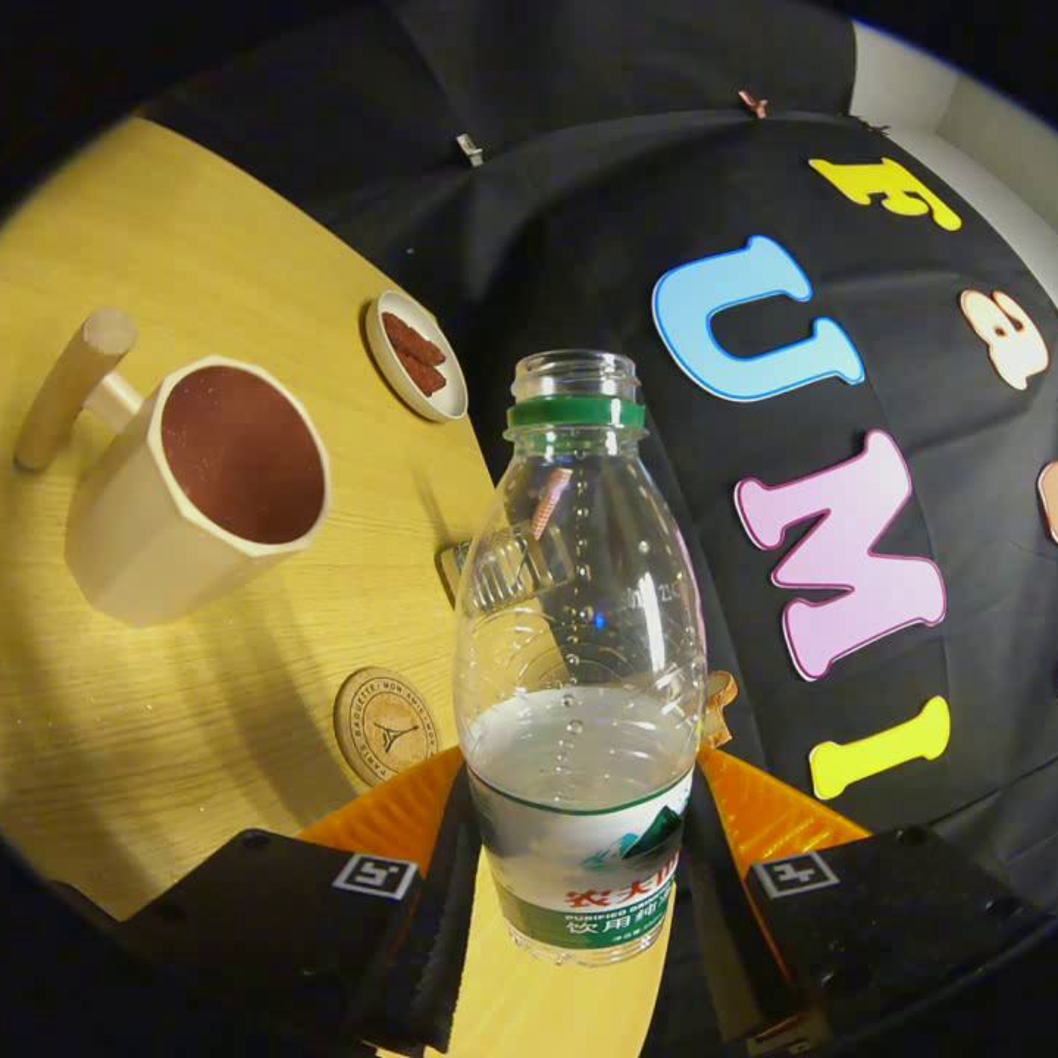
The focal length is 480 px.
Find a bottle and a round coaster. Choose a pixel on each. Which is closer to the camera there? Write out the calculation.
Bottle: pixel (578, 600), depth ≈ 9.4 cm
Round coaster: pixel (381, 714), depth ≈ 25.6 cm
Depths: 9.4 < 25.6
Closer to the camera: bottle
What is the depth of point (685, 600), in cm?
10.3
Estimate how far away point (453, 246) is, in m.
0.728
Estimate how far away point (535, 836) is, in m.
0.094
